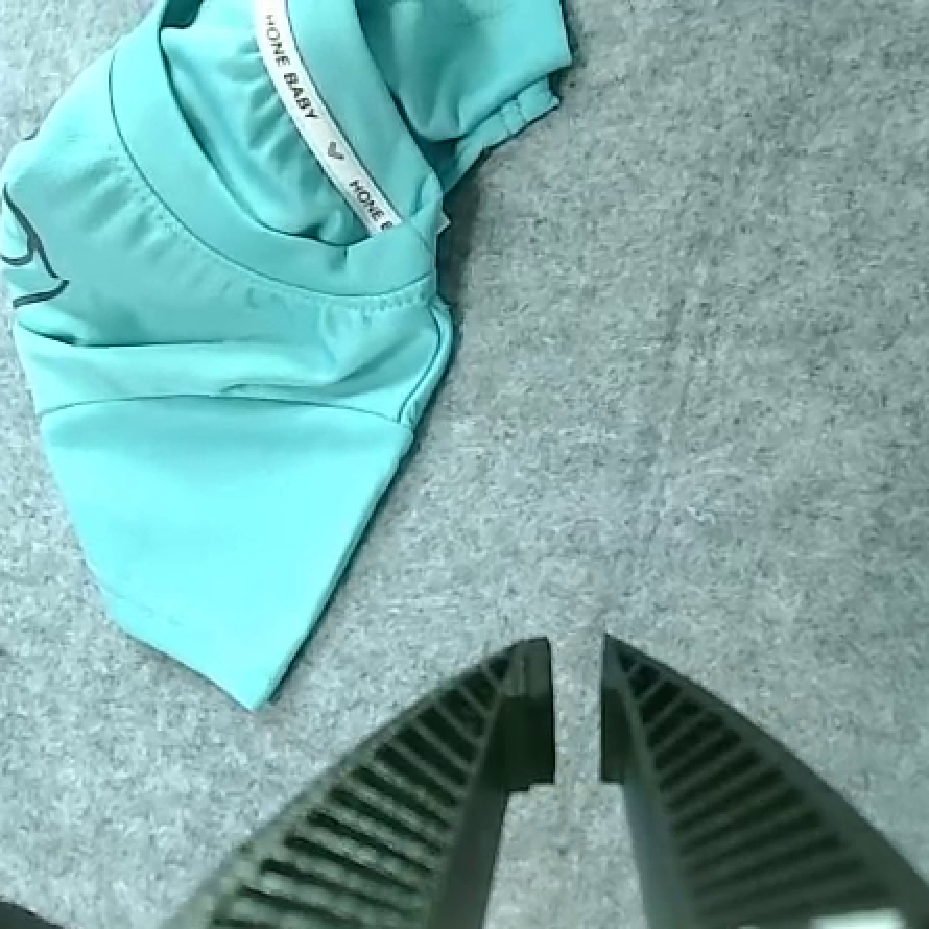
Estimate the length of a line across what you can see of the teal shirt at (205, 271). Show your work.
Actual size ≈ 13.9 cm
Edges: (0, 186), (445, 371)
Size in the image = √((445 - 0)² + (371 - 186)²) = 482 px
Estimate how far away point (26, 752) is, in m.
0.331
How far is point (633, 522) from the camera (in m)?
0.271
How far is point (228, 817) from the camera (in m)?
0.302
